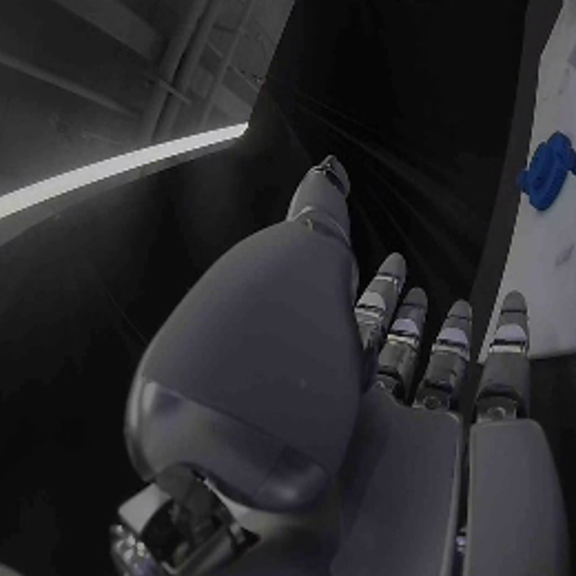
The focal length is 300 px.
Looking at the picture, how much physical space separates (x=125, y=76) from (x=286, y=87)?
1371 mm

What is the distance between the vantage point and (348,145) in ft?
3.877

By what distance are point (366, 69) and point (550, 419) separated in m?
1.316

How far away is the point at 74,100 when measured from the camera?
5.366 ft

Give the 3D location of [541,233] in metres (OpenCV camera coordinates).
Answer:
(0.189, -0.022, 0.174)

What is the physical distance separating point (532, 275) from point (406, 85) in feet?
3.728

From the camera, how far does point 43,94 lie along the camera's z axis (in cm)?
143.2

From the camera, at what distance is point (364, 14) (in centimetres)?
107.7

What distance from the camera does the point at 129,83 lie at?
1.854 metres

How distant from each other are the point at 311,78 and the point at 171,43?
1272 millimetres

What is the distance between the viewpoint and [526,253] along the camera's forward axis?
194 mm

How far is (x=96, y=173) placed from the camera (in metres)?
1.308

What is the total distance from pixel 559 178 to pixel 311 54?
138.6cm

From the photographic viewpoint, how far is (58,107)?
5.150ft

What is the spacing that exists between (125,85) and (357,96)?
176.8 centimetres

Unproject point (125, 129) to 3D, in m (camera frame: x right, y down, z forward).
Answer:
(-1.356, -0.972, 2.096)

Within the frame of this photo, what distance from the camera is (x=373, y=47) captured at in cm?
108.8

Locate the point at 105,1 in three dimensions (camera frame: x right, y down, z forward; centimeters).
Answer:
(-120.0, -136.2, 130.7)
